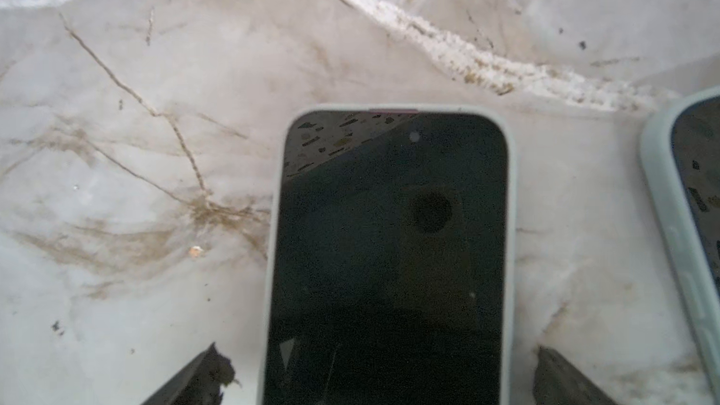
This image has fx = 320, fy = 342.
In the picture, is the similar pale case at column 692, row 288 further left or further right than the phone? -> right
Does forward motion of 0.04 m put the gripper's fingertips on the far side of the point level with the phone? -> Yes.
